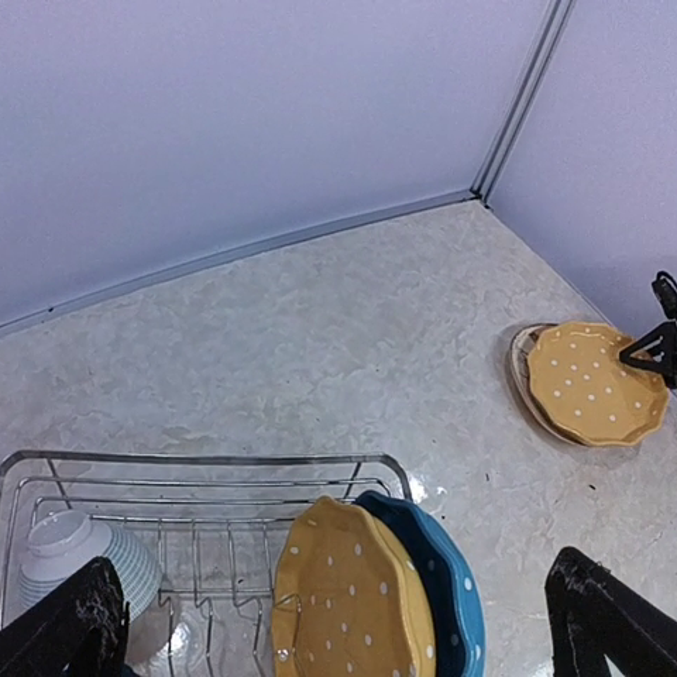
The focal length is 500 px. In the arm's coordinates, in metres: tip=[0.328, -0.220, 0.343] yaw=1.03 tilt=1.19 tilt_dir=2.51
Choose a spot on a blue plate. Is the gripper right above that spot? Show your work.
Blue plate: pixel (446, 574)
Spot straight below the gripper: (248, 673)
Offset right in the image ≈ 0.092 m
Offset up in the image ≈ 0.040 m
Image right, in the arm's axes = (cos(yaw), sin(yaw)) = (cos(1.03), sin(1.03)) = (0.515, 0.857)
Image up, in the arm's axes = (-sin(yaw), cos(yaw)) = (-0.857, 0.515)
Move = offset right · image right + offset up · image up = 0.092 · (0.515, 0.857) + 0.040 · (-0.857, 0.515) = (0.013, 0.099) m
Goal = tip + move = (0.328, -0.220) + (0.013, 0.099) = (0.341, -0.121) m
Length of the move = √(0.013² + 0.099²) = 0.100 m
Lined up (within 0.02 m)? 0.100 ≥ 0.02, so no
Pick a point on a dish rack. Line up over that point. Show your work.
Dish rack: pixel (215, 515)
Spot straight below the gripper: (248, 673)
Offset right in the image ≈ -0.037 m
Offset up in the image ≈ 0.141 m
Image right, in the arm's axes = (cos(yaw), sin(yaw)) = (cos(1.03), sin(1.03)) = (0.515, 0.857)
Image up, in the arm's axes = (-sin(yaw), cos(yaw)) = (-0.857, 0.515)
Move = offset right · image right + offset up · image up = -0.037 · (0.515, 0.857) + 0.141 · (-0.857, 0.515) = (-0.140, 0.041) m
Goal = tip + move = (0.328, -0.220) + (-0.140, 0.041) = (0.188, -0.179) m
Length of the move = √((-0.140)² + 0.041²) = 0.146 m
Lined up before the move (within 0.02 m)? 0.146 ≥ 0.02, so no
